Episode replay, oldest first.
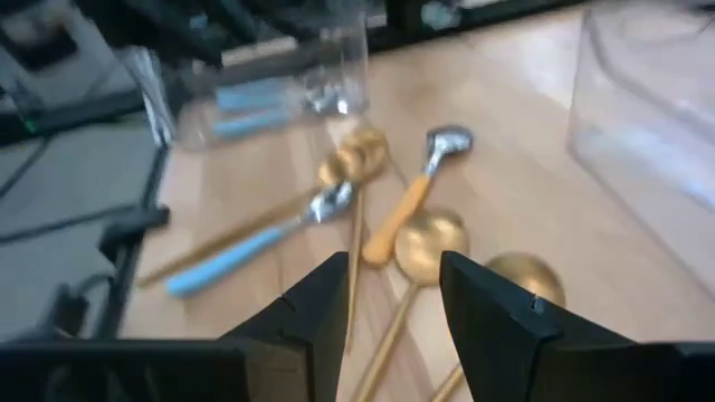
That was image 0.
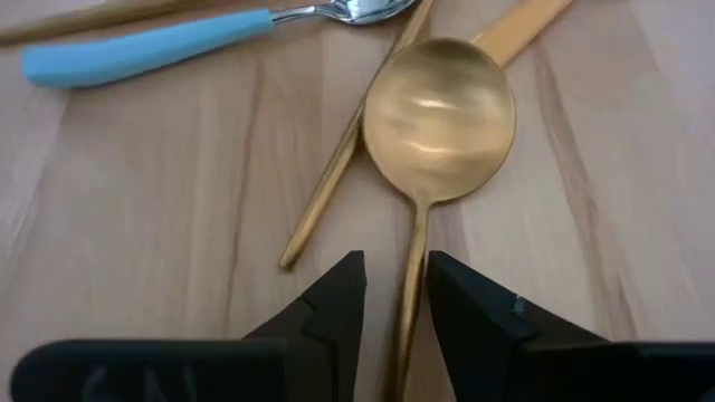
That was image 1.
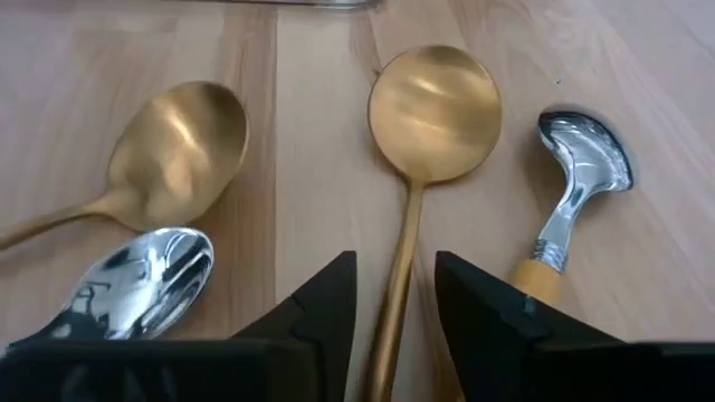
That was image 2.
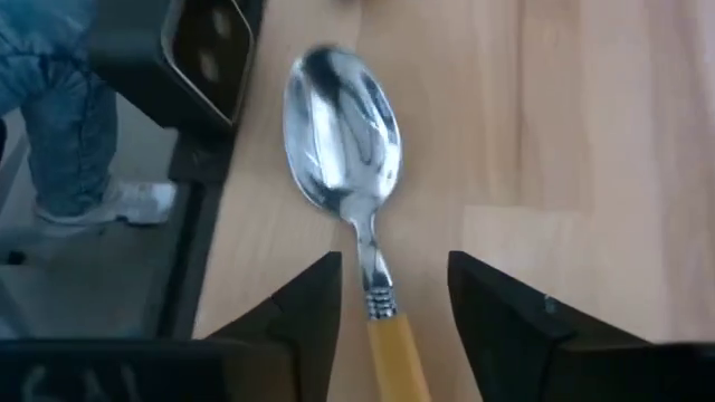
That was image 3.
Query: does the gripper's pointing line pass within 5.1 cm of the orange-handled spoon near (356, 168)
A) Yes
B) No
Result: A) Yes
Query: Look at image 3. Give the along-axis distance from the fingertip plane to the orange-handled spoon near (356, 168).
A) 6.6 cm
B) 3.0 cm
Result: B) 3.0 cm
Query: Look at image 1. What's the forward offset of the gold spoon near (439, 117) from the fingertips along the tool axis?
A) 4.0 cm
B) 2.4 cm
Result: B) 2.4 cm
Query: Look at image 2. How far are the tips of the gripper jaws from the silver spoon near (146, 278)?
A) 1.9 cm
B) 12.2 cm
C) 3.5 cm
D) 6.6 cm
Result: D) 6.6 cm
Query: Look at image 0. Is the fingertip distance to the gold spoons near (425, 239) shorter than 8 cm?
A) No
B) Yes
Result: A) No
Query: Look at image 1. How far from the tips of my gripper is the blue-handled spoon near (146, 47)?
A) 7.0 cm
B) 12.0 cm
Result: B) 12.0 cm
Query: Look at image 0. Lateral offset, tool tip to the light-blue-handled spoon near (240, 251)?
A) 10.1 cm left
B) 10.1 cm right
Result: A) 10.1 cm left
